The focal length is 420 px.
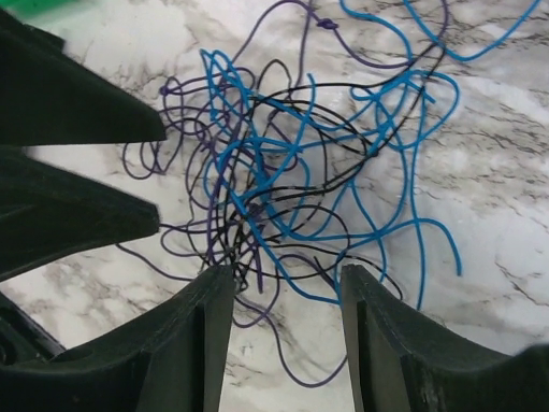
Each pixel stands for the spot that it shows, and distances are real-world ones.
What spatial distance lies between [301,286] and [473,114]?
0.418 feet

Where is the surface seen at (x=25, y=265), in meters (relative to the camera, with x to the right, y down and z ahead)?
(-0.081, 0.019, 0.142)

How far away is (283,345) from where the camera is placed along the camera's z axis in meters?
0.24

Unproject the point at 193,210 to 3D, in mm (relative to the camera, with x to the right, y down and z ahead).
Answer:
(-52, 3, 278)

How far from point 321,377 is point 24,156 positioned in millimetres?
180

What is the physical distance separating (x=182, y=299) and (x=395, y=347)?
0.188 ft

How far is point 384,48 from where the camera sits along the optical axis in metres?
0.22

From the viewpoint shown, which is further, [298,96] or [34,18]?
[34,18]

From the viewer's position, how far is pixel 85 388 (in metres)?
0.05

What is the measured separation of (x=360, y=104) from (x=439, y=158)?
0.05 metres

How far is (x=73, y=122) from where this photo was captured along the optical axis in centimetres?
17.1

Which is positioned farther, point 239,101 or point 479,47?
point 239,101

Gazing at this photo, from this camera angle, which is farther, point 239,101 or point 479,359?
point 239,101

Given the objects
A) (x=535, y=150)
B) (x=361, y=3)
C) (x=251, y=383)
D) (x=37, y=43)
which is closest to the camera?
(x=37, y=43)

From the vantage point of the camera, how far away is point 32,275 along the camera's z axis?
0.36 m

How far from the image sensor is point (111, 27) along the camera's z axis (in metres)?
0.32

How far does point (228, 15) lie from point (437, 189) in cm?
17.1

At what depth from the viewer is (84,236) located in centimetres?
14.3

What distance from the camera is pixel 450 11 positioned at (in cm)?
20.6

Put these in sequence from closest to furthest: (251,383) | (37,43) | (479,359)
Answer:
(479,359), (37,43), (251,383)

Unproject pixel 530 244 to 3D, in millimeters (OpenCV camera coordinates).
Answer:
(117, 18, 184)

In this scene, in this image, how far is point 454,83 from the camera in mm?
203

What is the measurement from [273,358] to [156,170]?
0.485 ft
